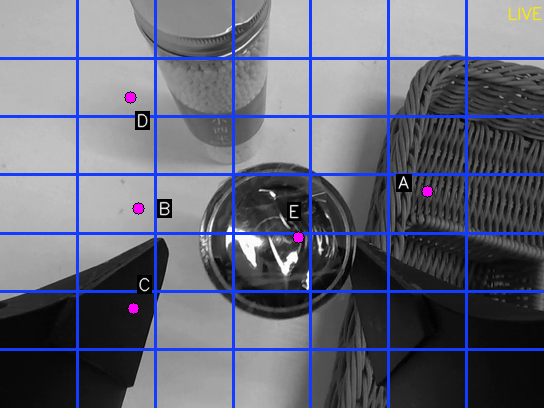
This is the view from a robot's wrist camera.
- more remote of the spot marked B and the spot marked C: the spot marked B
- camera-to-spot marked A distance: 27cm
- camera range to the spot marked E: 13cm
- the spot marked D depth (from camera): 28cm
